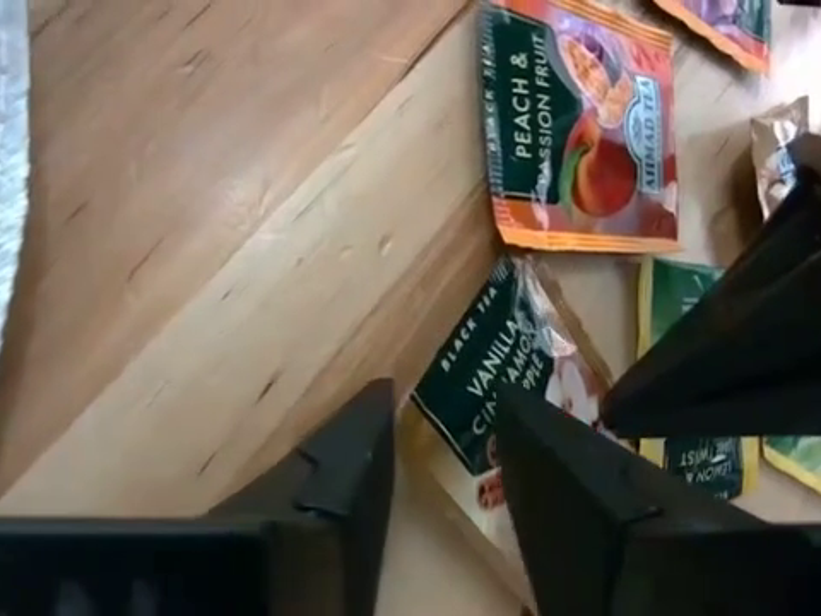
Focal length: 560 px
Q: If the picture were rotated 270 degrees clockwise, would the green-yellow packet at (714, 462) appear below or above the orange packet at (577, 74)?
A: Above.
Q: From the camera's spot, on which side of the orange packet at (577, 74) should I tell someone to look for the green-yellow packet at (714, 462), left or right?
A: Right.
